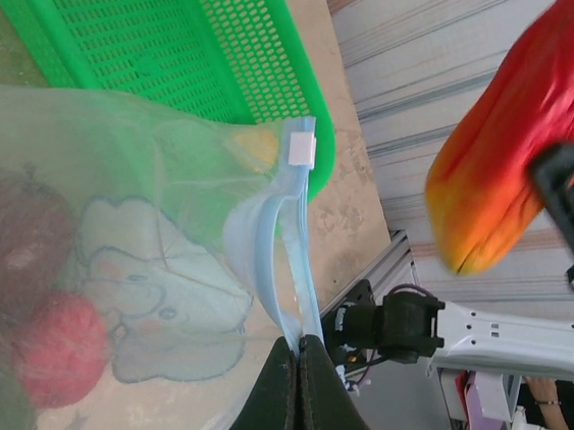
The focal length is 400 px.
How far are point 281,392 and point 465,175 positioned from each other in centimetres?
11.8

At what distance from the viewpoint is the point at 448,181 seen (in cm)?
15.9

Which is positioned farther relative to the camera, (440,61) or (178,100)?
(440,61)

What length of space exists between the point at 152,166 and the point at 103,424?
0.216 m

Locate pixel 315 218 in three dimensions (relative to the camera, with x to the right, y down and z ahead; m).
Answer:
(0.042, 0.005, 0.587)

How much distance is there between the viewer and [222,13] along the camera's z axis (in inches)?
17.37

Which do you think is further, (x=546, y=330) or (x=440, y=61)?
(x=440, y=61)

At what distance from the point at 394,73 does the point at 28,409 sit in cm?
73.3

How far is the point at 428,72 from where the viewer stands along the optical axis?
71.7 cm

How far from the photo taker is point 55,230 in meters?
0.294

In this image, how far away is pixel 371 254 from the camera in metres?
0.707

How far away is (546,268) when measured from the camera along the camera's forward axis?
70.5 centimetres

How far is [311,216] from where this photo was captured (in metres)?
0.581

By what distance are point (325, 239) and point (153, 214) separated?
31.5 cm

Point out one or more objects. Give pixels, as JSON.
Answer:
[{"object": "zipper", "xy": [305, 271]}]

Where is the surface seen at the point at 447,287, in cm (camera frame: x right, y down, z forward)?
(33.5, 15.2, 82.4)

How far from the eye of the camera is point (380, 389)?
66.6 centimetres

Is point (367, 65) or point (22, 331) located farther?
point (367, 65)
